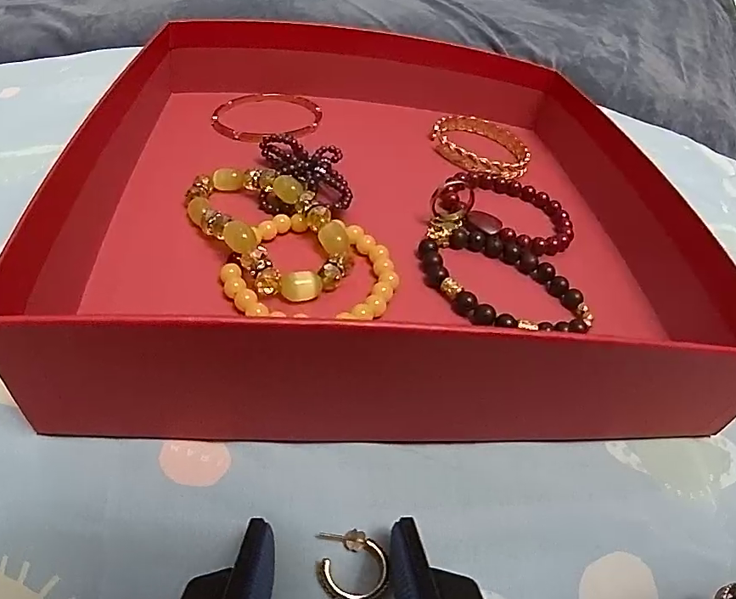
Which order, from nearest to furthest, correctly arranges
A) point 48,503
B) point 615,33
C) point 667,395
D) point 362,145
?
1. point 48,503
2. point 667,395
3. point 362,145
4. point 615,33

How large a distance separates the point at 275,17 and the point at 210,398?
76.8 cm

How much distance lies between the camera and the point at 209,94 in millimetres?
292

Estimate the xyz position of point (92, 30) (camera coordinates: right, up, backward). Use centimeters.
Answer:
(-40.8, 44.4, -65.8)

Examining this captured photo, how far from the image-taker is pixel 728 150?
936 millimetres

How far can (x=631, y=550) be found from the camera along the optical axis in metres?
0.132

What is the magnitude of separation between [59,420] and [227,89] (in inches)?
9.39

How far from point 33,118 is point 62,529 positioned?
10.43 inches

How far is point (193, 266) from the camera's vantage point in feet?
0.597

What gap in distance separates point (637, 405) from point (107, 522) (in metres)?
0.156

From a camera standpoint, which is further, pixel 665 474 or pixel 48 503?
pixel 665 474

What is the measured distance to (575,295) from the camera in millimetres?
201

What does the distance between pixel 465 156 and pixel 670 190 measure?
0.108m

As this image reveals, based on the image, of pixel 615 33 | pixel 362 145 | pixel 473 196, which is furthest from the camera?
pixel 615 33

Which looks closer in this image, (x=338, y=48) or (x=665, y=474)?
(x=665, y=474)

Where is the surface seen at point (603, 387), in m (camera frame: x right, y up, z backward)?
(0.066, -0.022, -0.134)

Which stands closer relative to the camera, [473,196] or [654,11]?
[473,196]

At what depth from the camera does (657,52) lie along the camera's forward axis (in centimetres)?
93.0

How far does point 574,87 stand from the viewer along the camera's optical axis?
0.938 ft

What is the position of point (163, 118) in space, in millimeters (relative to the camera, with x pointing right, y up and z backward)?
(-110, 105, -263)

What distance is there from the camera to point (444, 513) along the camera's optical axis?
0.132 metres

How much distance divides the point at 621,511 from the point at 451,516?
60 mm

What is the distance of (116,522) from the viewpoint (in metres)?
0.112
